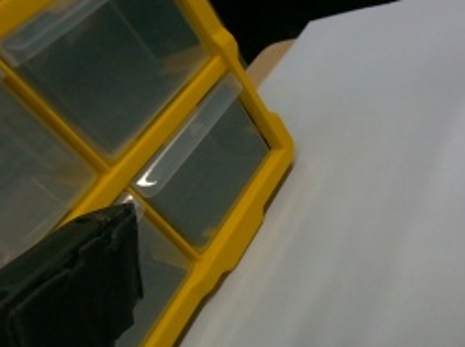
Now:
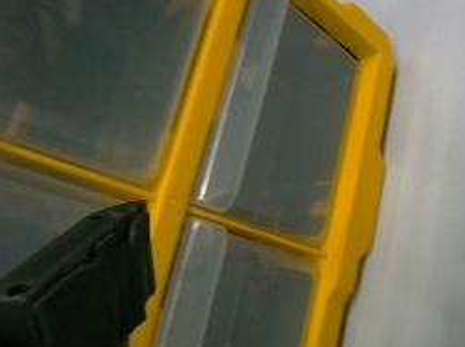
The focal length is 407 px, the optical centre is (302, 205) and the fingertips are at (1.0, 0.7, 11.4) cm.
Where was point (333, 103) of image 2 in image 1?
[243, 168]
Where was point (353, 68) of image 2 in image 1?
[265, 153]
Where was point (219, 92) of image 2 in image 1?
[174, 129]
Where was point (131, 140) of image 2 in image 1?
[107, 131]
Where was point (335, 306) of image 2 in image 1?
[194, 297]
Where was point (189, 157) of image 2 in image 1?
[141, 157]
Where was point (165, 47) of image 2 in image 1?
[152, 92]
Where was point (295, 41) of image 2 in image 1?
[233, 122]
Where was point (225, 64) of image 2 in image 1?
[184, 115]
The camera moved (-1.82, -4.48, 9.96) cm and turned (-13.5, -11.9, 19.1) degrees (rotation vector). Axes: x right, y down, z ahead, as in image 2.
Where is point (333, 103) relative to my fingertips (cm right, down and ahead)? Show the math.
In image 1: (243, 168)
Lens distortion: small
With the camera's turn undone = (243, 168) rotated by (13.5, 11.9, -19.1) degrees = (301, 78)
Shift in x = 301 - 333 = -32 px
Pixels from centre = 301 - 302 = -1 px
Depth = (focal length · move right - pixels from centre · move ahead) / shift = (407 · (-1.82) - (-1) · 9.96) / (-32) = (-740.74 - (-9.96)) / (-32) = -730.78 / (-32) = 22.8 cm
Right of the camera = (x - centre x) · depth / focal length = (333 - 302) · 22.8 / 407 = 1.7 cm
Down from the camera = (y - centre y) · depth / focal length = (103 - 205) · 22.8 / 407 = -5.7 cm
From the fingertips = (right, down, depth) - fingertips = (1.7, -5.7, 22.8) - (1.0, 0.7, 11.4) = (0.7, -6.4, 11.4) cm
Would the fingertips close on that exact spot? no
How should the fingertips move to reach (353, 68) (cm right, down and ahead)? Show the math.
In image 1: (265, 153)
Lens distortion: small
With the camera's turn undone = (265, 153) rotated by (13.5, 11.9, -19.1) degrees = (316, 54)
Shift in x = 316 - 353 = -37 px
Pixels from centre = 316 - 302 = 14 px
Depth = (focal length · move right - pixels from centre · move ahead) / shift = (407 · (-1.82) - 14 · 9.96) / (-37) = (-740.74 - 139.44) / (-37) = -880.18 / (-37) = 23.8 cm
Right of the camera = (x - centre x) · depth / focal length = (353 - 302) · 23.8 / 407 = 3.0 cm
Down from the camera = (y - centre y) · depth / focal length = (68 - 205) · 23.8 / 407 = -8.0 cm
From the fingertips = (right, down, depth) - fingertips = (3.0, -8.0, 23.8) - (1.0, 0.7, 11.4) = (2.0, -8.7, 12.4) cm
Would the fingertips close on that exact spot? no
